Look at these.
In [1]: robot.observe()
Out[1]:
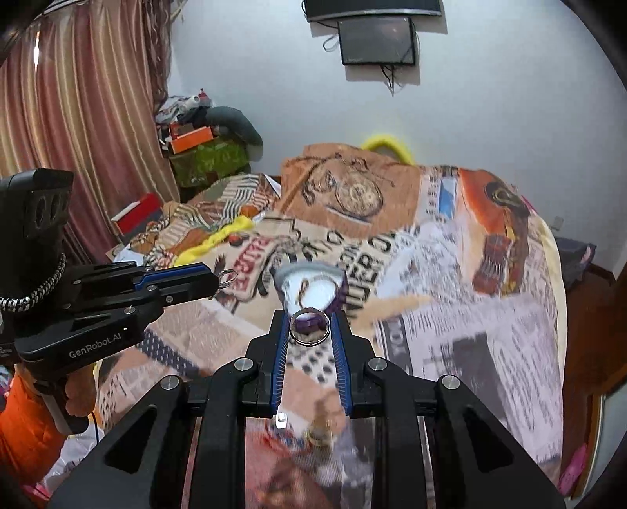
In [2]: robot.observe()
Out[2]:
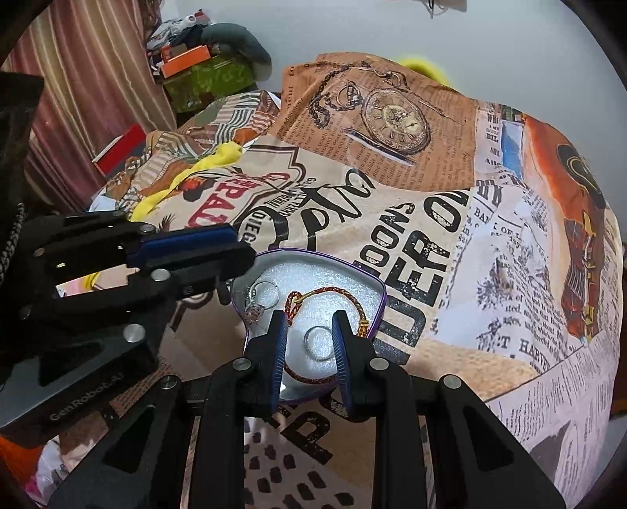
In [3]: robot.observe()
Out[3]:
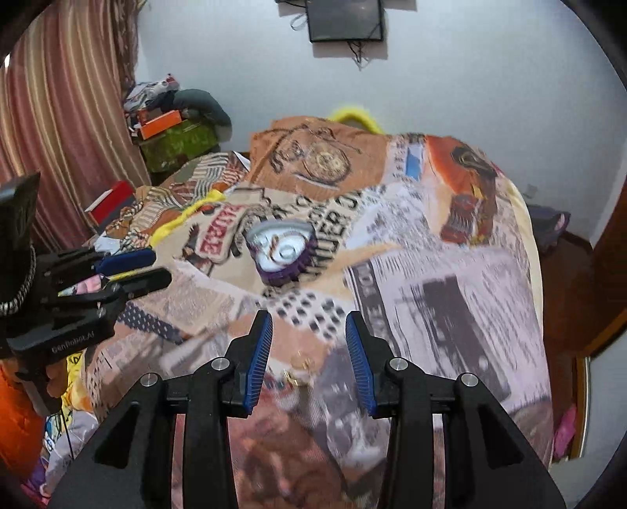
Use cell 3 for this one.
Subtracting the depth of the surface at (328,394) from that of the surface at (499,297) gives 6 centimetres.
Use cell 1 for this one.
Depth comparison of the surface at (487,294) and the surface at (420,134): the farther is the surface at (420,134).
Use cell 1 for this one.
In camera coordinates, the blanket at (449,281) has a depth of 31 centimetres.
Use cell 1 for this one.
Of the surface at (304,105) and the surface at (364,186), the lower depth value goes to the surface at (364,186).
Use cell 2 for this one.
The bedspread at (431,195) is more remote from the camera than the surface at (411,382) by 14 centimetres.
